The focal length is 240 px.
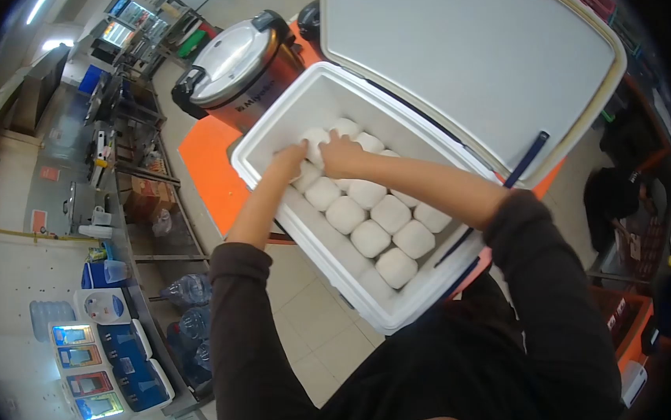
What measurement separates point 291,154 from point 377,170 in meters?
0.209

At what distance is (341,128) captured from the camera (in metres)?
0.623

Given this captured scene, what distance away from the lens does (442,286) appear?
0.337 m

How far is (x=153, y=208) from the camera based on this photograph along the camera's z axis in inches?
72.13

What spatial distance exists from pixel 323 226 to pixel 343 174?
0.827 ft

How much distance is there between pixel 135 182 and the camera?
1.679m

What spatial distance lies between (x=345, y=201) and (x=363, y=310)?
277mm

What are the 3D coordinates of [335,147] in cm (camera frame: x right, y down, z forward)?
(0.1, -10.4, 39.6)

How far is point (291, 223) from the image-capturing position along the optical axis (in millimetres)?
433

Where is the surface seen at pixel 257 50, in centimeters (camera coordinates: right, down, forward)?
(-21.9, -47.1, 56.4)

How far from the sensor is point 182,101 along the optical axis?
632 millimetres

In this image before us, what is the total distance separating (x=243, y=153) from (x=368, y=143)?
0.300m

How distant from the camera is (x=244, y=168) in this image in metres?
0.499

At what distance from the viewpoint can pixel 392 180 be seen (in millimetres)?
321

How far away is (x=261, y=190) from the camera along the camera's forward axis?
1.275 feet

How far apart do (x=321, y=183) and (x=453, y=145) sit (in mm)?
353

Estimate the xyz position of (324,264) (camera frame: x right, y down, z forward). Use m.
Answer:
(-0.019, 0.091, 0.398)
